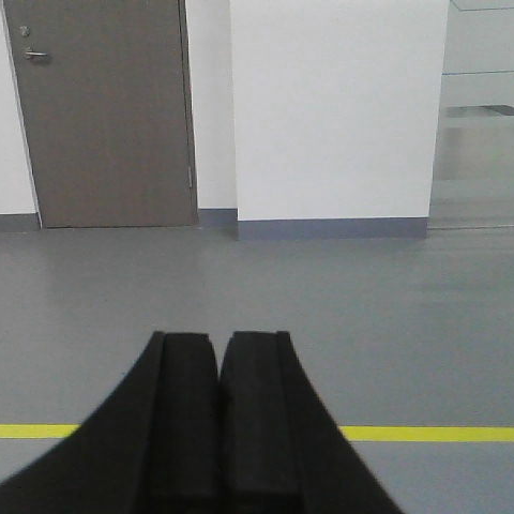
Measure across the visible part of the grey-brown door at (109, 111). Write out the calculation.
True span ≈ 89.0 cm
Endpoints: (24, 117), (189, 107)
Span in pixels = √((189 − 24)² + (117 − 107)²) = 165 px
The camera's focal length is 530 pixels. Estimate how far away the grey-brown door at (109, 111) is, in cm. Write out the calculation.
Depth = focal length × true span / span in pixels = 530 × 89.0 / 165 = 285.9 cm
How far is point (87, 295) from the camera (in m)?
2.232
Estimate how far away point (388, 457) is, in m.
1.291
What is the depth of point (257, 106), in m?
2.525
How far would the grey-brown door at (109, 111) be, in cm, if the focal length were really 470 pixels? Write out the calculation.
Depth = focal length × true span / span in pixels = 470 × 89.0 / 165 = 253.5 cm
